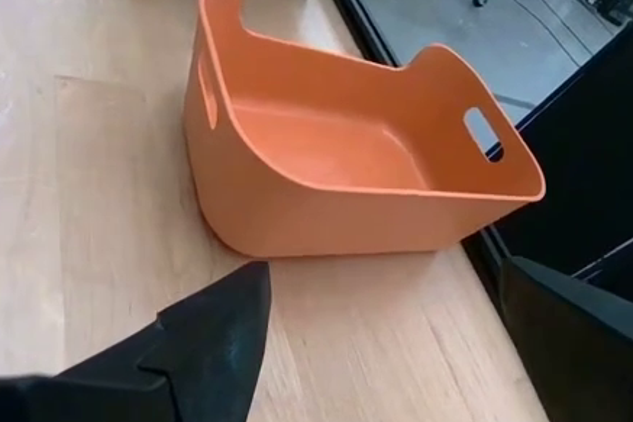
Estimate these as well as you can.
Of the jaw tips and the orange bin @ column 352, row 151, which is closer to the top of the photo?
the orange bin @ column 352, row 151
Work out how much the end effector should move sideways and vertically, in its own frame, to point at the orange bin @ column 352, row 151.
left: 0.2 centimetres; down: 3.3 centimetres
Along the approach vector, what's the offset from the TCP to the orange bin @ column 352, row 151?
approximately 23.3 centimetres
